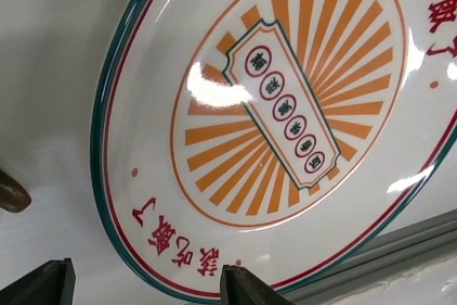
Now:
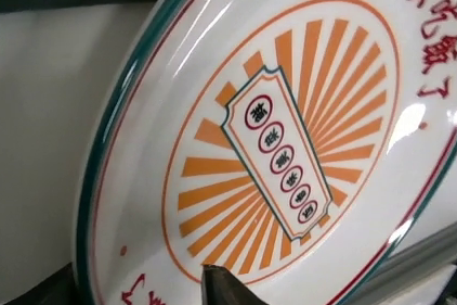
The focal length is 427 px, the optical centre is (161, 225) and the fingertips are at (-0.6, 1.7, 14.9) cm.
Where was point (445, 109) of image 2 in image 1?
out of view
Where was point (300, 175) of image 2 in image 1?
[304, 125]
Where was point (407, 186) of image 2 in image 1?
[420, 145]
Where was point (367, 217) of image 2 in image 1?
[379, 174]
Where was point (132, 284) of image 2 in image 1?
[143, 205]
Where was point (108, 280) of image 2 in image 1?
[121, 194]
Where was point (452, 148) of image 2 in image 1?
out of view
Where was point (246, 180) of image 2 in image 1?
[249, 124]
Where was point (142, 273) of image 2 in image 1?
[153, 197]
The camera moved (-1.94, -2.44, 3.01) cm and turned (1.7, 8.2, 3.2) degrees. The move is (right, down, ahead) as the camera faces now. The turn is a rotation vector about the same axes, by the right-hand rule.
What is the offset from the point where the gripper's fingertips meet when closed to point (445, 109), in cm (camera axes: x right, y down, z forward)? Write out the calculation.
In image 1: out of view, so can't triangulate
Depth ~ 19.3 cm
Right of the camera ~ 13.0 cm
Down from the camera ~ -5.3 cm
Offset = (right, down, depth) - fingertips = (13.0, -5.3, 19.3) - (-0.6, 1.7, 14.9) = (13.6, -7.0, 4.4) cm
Is that point where the fingertips would close? no
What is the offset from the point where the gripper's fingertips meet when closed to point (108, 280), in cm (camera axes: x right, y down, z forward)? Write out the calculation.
In image 1: (121, 194)
Lens distortion: small
Without the rotation = (121, 194) rotated by (-1.7, -8.2, -3.2) degrees = (57, 210)
Parallax in y = 210 - 280 = -70 px
Pixels from centre = 210 - 225 = -15 px
Depth = (focal length * move down - pixels from centre * move ahead) / parallax = (427 * (-2.44) - (-15) * 3.01) / (-70) = (-1041.88 - (-45.15)) / (-70) = -996.73 / (-70) = 14.2 cm
Right of the camera = (x - centre x) * depth / focal length = (108 - 161) * 14.2 / 427 = -1.8 cm
Down from the camera = (y - centre y) * depth / focal length = (280 - 225) * 14.2 / 427 = 1.8 cm
Offset = (right, down, depth) - fingertips = (-1.8, 1.8, 14.2) - (-0.6, 1.7, 14.9) = (-1.2, 0.1, -0.7) cm
Is that point where the fingertips would close? yes
